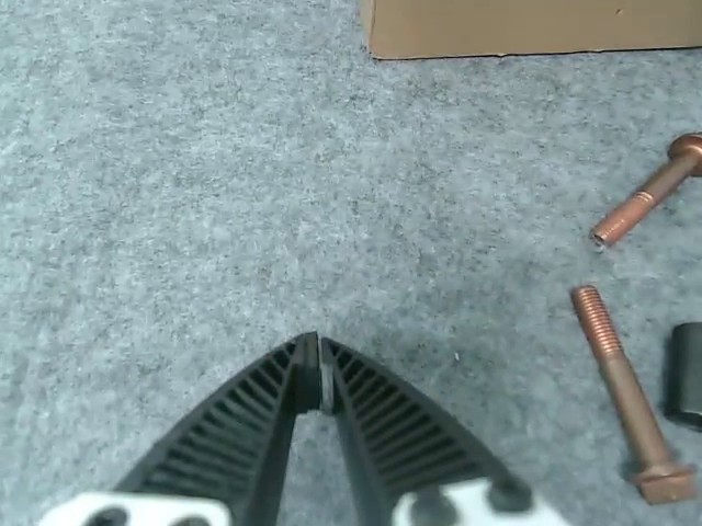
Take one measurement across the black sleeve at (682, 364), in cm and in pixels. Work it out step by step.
Real size ≈ 3.5 cm
Edges: (682, 323), (682, 423)
Size in the image = 423 - 323 = 100 px
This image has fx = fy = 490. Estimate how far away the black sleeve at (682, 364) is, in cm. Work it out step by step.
Distance = focal length * real size / size in the image = 490 * 3.5 / 100 = 17.1 cm
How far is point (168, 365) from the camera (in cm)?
17.3
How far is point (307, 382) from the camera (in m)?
0.117
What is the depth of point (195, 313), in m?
0.182
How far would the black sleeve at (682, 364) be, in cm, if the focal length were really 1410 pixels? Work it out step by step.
Distance = focal length * real size / size in the image = 1410 * 3.5 / 100 = 49.4 cm
